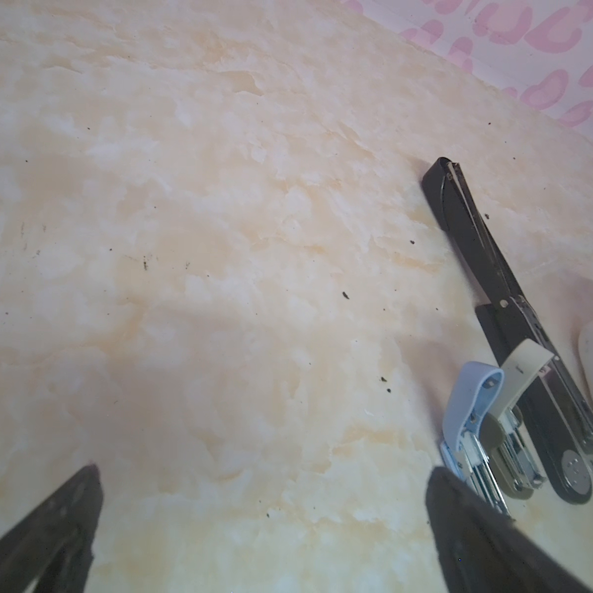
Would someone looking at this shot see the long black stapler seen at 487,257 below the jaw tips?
No.
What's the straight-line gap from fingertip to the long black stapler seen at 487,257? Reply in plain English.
The gap between the jaw tips and the long black stapler seen at 487,257 is about 11.4 inches.
